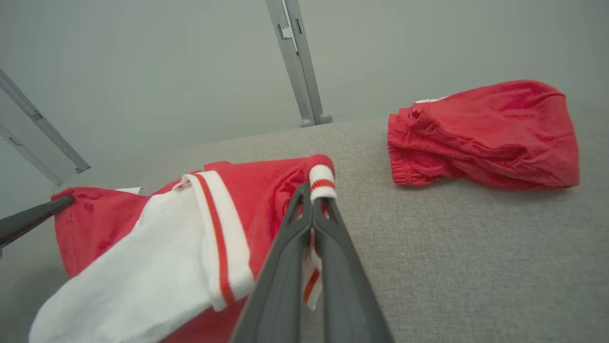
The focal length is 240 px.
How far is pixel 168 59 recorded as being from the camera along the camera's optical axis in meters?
0.647

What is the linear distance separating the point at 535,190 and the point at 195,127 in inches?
32.46

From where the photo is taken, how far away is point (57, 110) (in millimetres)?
794

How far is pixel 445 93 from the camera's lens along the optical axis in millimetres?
621

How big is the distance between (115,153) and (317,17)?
2.912ft

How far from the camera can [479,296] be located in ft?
0.474

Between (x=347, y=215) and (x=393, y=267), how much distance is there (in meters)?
0.061

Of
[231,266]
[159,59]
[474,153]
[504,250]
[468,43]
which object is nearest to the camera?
[231,266]

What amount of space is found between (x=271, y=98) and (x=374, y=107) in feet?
0.985

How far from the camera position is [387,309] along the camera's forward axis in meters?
0.153

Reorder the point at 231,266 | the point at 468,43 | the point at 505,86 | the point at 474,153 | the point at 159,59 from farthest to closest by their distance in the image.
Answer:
the point at 159,59
the point at 468,43
the point at 505,86
the point at 474,153
the point at 231,266

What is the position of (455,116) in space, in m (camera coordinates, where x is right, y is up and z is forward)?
(0.141, 0.050, 0.218)

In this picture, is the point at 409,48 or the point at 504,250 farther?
the point at 409,48

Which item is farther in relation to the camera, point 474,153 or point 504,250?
point 474,153

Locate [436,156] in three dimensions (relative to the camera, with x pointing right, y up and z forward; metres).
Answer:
(0.117, 0.013, 0.207)

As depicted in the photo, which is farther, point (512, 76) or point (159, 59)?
point (159, 59)

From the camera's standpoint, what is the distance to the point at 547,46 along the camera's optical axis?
520 mm

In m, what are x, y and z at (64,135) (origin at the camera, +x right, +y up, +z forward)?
(-0.927, 0.138, 0.863)

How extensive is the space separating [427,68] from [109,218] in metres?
0.695

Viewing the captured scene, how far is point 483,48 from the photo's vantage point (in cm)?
54.4

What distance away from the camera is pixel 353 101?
2.197 feet

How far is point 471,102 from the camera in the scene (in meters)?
0.241

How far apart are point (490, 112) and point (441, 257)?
0.145m
